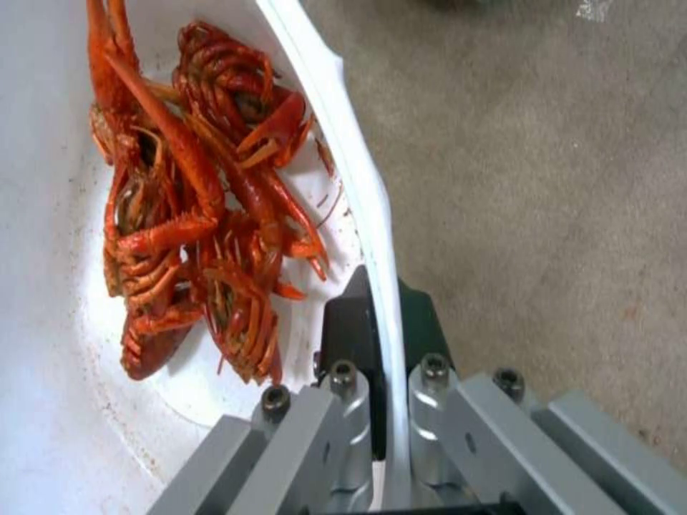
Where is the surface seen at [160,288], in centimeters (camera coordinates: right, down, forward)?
(-7.7, 1.0, 14.6)

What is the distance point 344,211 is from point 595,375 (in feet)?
2.205

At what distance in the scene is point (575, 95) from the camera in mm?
613

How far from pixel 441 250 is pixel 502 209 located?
126 mm

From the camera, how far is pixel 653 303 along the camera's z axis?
595mm

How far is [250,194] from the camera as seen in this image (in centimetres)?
14.3

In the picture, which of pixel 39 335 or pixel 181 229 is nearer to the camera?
pixel 181 229

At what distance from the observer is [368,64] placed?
2.350ft

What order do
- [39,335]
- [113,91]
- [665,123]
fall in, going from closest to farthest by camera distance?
[113,91] → [39,335] → [665,123]

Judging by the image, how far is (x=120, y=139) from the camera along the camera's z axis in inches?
5.51

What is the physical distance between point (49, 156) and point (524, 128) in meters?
0.684

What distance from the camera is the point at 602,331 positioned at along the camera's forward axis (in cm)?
61.5

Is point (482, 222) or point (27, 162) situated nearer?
point (27, 162)

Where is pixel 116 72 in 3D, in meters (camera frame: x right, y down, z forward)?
(-0.088, -0.054, 0.134)

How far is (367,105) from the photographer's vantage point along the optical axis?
2.368ft

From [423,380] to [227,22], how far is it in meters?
0.130

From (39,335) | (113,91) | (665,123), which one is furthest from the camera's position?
(665,123)

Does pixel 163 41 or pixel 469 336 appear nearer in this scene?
pixel 163 41

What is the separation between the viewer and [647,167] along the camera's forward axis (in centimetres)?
58.8

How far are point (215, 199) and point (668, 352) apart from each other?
0.778 metres

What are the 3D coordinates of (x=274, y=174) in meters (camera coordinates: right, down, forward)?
(-0.029, -0.027, 0.149)

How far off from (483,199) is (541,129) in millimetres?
135

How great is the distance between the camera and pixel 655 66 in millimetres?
578
